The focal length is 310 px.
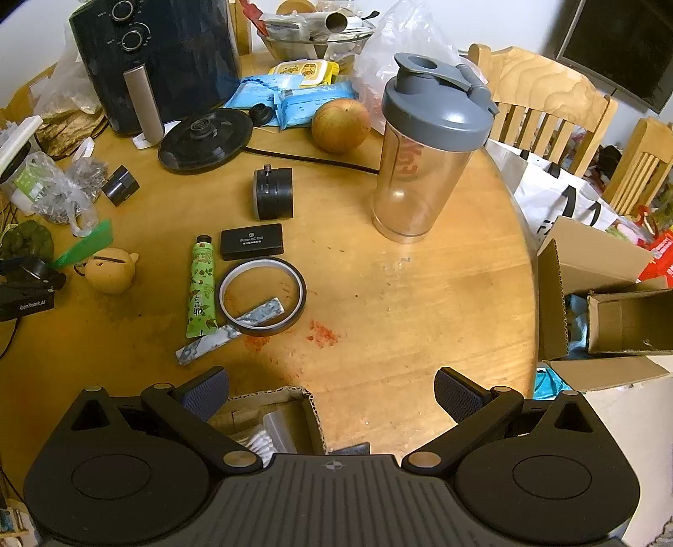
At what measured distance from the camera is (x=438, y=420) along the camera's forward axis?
277mm

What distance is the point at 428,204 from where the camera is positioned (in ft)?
0.95

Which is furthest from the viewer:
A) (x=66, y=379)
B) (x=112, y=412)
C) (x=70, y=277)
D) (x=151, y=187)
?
(x=151, y=187)

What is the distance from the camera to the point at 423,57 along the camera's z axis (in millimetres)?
183

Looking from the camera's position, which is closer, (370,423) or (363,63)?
(370,423)

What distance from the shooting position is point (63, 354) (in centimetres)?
28.4

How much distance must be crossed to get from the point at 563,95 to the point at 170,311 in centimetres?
78.0

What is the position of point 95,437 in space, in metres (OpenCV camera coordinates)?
(-0.056, 0.034, 0.053)

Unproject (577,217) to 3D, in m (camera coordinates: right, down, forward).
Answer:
(0.501, -0.157, 0.487)

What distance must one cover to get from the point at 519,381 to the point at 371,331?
17.6 cm

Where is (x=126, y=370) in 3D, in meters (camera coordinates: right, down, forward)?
(-0.223, 0.082, 0.284)

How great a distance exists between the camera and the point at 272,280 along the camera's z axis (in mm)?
329

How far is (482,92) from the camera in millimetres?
180

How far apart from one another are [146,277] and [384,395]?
0.29m

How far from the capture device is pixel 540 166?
569 millimetres

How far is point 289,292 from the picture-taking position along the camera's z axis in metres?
0.32

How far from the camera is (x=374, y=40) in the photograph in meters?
0.32

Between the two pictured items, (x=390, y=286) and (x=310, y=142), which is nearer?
(x=390, y=286)

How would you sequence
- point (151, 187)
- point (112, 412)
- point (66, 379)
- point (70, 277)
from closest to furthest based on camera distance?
point (112, 412), point (66, 379), point (70, 277), point (151, 187)

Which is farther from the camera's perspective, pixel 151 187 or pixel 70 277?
pixel 151 187

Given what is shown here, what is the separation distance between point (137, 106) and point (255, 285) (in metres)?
0.33

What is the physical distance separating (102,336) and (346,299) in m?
0.29

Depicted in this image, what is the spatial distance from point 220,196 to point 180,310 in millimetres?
157
